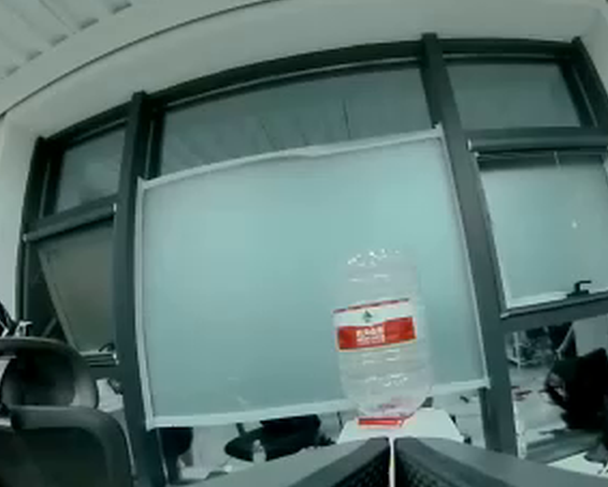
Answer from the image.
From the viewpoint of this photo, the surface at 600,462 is 0.75 metres away.
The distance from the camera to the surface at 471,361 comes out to 1.16 metres.
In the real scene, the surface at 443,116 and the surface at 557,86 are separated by 0.83 metres, point to point.
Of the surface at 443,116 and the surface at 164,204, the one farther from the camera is the surface at 164,204.
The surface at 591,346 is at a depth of 1.20 metres.
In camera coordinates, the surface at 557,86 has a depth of 1.40 metres.
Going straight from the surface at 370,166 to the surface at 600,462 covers 1.63 metres.
